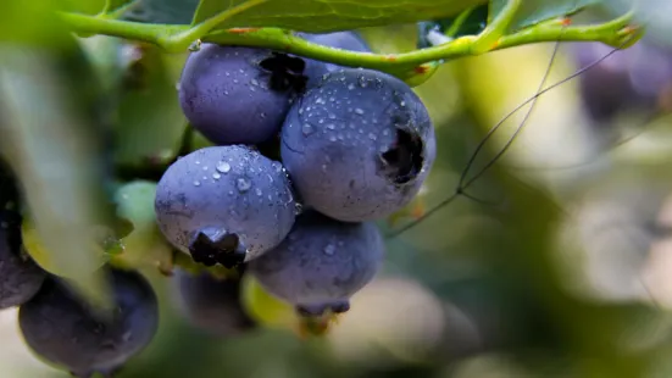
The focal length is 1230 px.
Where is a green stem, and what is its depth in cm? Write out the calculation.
Position in the image: (344, 57)
Opposite edges: (61, 14), (632, 38)
Size in pixels = √((632 − 61)² + (38 − 14)²) = 572 px
Physical size ≈ 5.8 cm
Distance from the camera = focal length × physical size / size in pixels = 1230 × 5.8 / 572 = 12.5 cm
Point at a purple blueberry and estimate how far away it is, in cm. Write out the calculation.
Position in the image: (357, 145)
Opposite edges: (303, 199), (412, 92)
Size in pixels = √((412 − 303)² + (199 − 92)²) = 153 px
Physical size ≈ 1.5 cm
Distance from the camera = focal length × physical size / size in pixels = 1230 × 1.5 / 153 = 12.1 cm
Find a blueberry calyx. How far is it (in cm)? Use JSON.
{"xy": [217, 249], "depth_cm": 11.8}
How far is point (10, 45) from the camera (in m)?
0.100
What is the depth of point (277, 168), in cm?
12.4
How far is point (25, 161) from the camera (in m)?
0.091
